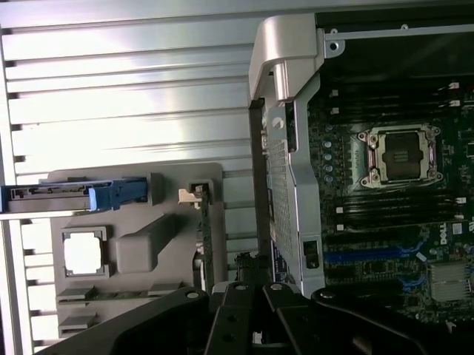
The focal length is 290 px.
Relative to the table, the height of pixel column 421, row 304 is 0.015 m.
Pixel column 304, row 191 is 0.168 m above the table.
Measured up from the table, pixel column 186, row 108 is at 0.000 m.
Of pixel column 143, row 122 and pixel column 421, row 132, pixel column 143, row 122 is lower.
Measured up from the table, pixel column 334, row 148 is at 0.019 m.
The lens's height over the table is 0.370 m.
